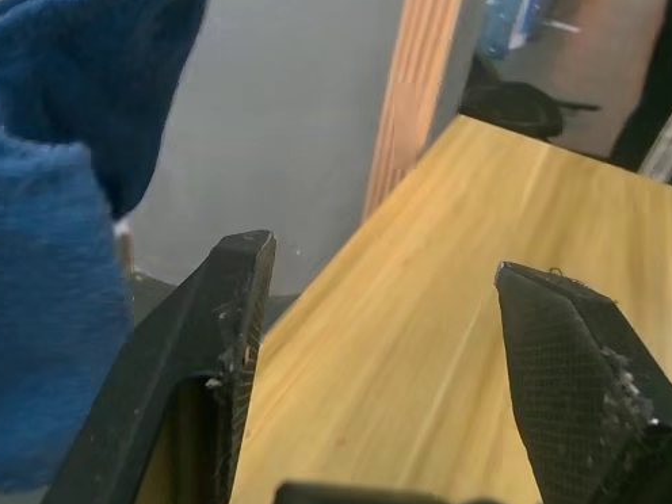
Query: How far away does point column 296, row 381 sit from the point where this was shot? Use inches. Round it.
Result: 12 in
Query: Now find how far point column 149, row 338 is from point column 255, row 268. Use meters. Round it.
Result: 0.02 m
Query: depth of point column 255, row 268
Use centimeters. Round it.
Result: 8 cm
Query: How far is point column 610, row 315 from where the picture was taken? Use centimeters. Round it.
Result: 7 cm
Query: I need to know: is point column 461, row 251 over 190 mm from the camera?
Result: yes
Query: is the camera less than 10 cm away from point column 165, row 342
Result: yes
